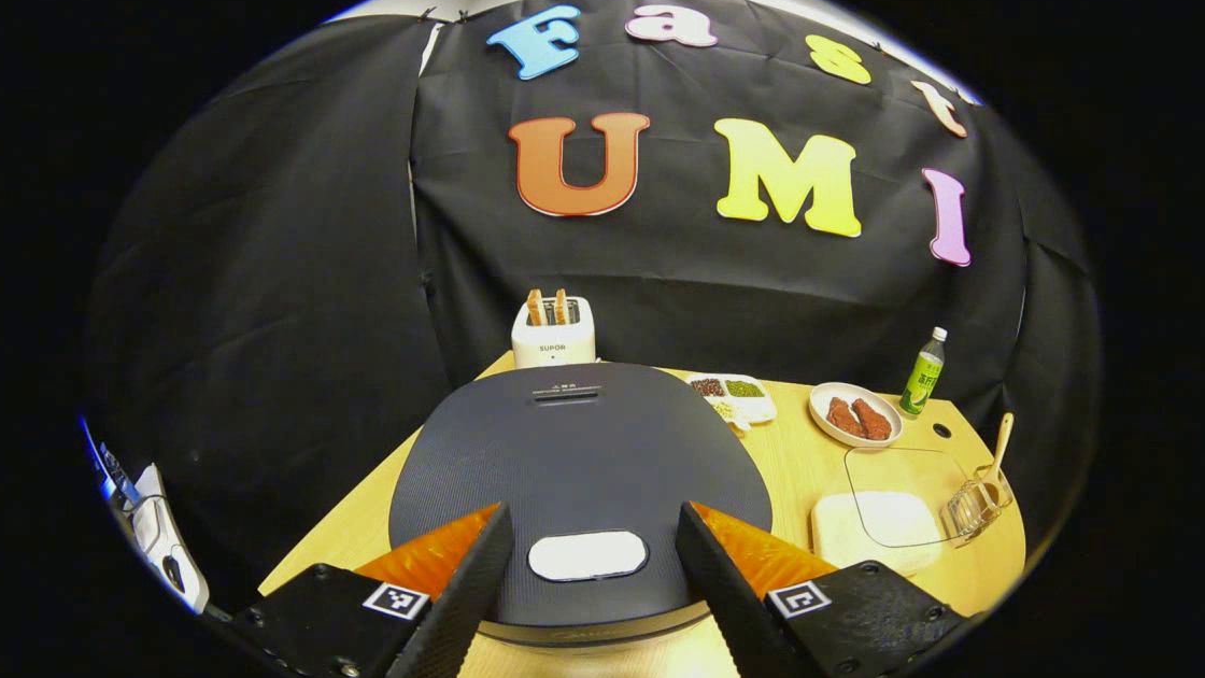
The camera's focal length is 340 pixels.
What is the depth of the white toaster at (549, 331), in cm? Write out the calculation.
Physical size ≈ 12.7 cm
Endpoints: (511, 334), (594, 328)
Size in the image = √((594 − 511)² + (334 − 328)²) = 83 px
Depth = focal length × physical size / size in the image = 340 × 12.7 / 83 = 52.0 cm
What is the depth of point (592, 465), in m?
0.181
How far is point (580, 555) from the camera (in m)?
0.128
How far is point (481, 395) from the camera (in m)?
0.244
